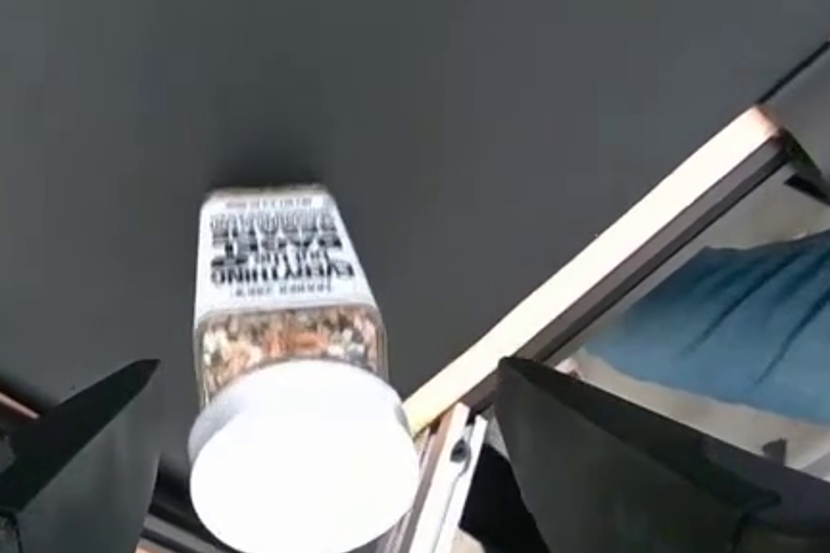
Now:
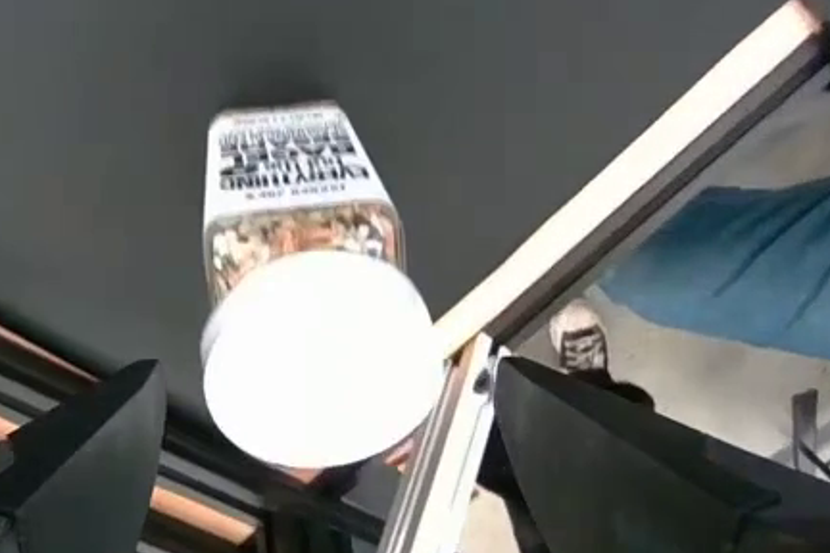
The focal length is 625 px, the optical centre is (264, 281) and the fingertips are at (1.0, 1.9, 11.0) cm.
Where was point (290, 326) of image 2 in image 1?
[276, 431]
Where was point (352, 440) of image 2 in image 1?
[332, 533]
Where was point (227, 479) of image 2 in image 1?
[204, 541]
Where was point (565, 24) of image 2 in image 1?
[547, 118]
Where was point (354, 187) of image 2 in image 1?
[339, 287]
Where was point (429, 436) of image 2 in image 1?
[407, 506]
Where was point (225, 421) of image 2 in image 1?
[208, 518]
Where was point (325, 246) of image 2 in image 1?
[311, 351]
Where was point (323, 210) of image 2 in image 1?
[310, 313]
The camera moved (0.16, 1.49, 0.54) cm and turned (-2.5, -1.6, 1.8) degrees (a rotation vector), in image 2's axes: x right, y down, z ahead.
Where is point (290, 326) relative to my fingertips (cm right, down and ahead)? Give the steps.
In image 1: (276, 431)
Lens distortion: small
With the camera's turn undone = (276, 431) rotated by (2.5, 1.6, -1.8) degrees = (298, 402)
Parallax in y = 402 - 326 = 76 px
Pixels from centre = 402 - 281 = 121 px
Depth = (focal length * move down - pixels from centre * move ahead) / parallax = (625 * 1.49 - 121 * 0.54) / 76 = (931.25 - 65.34) / 76 = 865.91 / 76 = 11.4 cm
Right of the camera = (x - centre x) * depth / focal length = (290 - 264) * 11.4 / 625 = 0.5 cm
Down from the camera = (y - centre y) * depth / focal length = (326 - 281) * 11.4 / 625 = 0.8 cm
From the fingertips = (right, down, depth) - fingertips = (0.5, 0.8, 11.4) - (1.0, 1.9, 11.0) = (-0.5, -1.1, 0.4) cm
If I closed now, would that point be between the fingertips? maybe
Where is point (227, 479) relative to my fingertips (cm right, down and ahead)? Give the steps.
In image 1: (204, 541)
Lens distortion: small
With the camera's turn undone = (204, 541) rotated by (2.5, 1.6, -1.8) degrees = (230, 510)
Parallax in y = 510 - 479 = 31 px
Pixels from centre = 510 - 281 = 229 px
Depth = (focal length * move down - pixels from centre * move ahead) / parallax = (625 * 1.49 - 229 * 0.54) / 31 = (931.25 - 123.66) / 31 = 807.59 / 31 = 26.1 cm
Right of the camera = (x - centre x) * depth / focal length = (227 - 264) * 26.1 / 625 = -1.5 cm
Down from the camera = (y - centre y) * depth / focal length = (479 - 281) * 26.1 / 625 = 8.3 cm
From the fingertips = (right, down, depth) - fingertips = (-1.5, 8.3, 26.1) - (1.0, 1.9, 11.0) = (-2.5, 6.4, 15.1) cm
If I closed now, would that point be between the fingertips? no
